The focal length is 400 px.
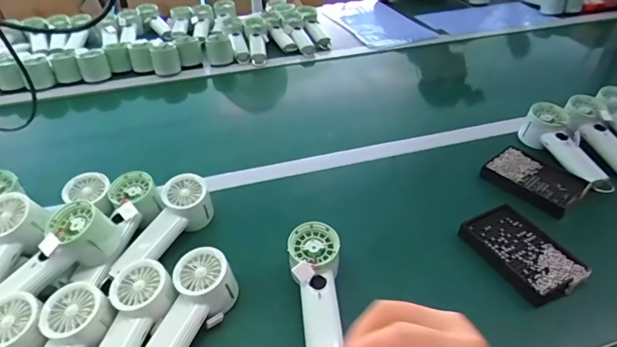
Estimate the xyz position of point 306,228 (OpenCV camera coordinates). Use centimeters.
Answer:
(-0.3, 7.1, 51.9)

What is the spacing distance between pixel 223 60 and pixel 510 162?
2.435ft

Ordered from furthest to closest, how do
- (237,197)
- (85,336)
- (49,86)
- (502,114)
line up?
(502,114)
(49,86)
(237,197)
(85,336)

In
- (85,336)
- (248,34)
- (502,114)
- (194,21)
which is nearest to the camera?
(85,336)

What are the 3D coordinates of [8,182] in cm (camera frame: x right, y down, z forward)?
(-47.0, 1.4, 63.3)

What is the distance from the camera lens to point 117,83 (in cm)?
104.6

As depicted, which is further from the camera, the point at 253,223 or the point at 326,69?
the point at 326,69

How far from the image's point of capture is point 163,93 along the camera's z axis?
3.627 ft

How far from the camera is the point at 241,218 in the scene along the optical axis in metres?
0.661

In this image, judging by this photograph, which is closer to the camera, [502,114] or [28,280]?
[28,280]

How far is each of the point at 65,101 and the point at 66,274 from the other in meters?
0.699

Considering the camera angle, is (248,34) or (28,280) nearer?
(28,280)

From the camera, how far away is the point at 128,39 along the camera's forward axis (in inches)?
48.90

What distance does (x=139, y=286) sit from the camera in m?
0.462

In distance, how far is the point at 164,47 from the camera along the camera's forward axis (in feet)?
3.432

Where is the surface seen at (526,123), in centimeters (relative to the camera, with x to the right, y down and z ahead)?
(39.7, -9.0, 73.6)

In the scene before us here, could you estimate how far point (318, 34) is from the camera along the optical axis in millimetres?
1221

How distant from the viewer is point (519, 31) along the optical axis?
4.051ft

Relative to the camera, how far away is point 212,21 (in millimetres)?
1308

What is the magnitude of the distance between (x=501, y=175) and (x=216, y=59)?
2.473 feet

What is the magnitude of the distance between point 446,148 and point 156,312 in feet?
1.825

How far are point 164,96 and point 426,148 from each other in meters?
0.737

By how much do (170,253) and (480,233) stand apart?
0.459m
